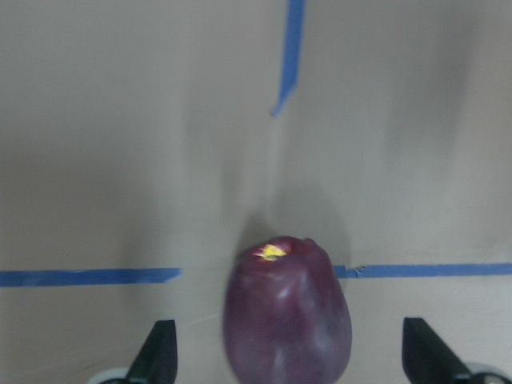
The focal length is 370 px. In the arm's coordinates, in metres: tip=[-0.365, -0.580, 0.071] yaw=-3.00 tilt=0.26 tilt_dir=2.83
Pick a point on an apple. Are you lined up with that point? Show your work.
Apple: pixel (288, 321)
Going straight down, the gripper lands at: (273, 302)
Gap right in the image ≈ 0.006 m
Gap up in the image ≈ -0.009 m
Image right, in the arm's axes = (cos(yaw), sin(yaw)) = (cos(-3.00), sin(-3.00)) = (-0.990, -0.141)
Image up, in the arm's axes = (-sin(yaw), cos(yaw)) = (0.141, -0.990)
Move = gap right × image right + gap up × image up = 0.006 × (-0.990, -0.141) + (-0.009) × (0.141, -0.990) = (-0.007, 0.008) m
New position = tip + move = (-0.365, -0.580) + (-0.007, 0.008) = (-0.372, -0.572) m
Length of the move = √((-0.007)² + 0.008²) = 0.011 m
Lined up (within 0.02 m)? 0.011 < 0.02, so yes
